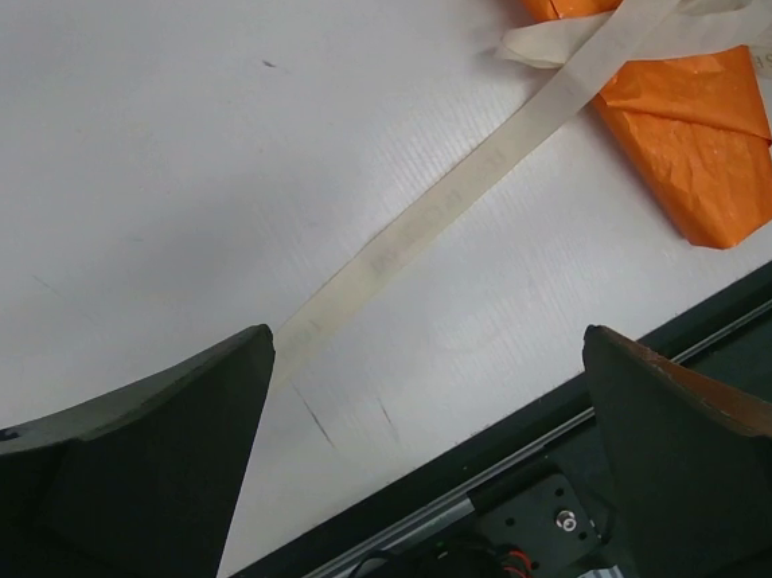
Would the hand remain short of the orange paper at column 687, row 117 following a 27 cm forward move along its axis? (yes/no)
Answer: No.
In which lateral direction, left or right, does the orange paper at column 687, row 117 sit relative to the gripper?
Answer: Going by the photo, right.
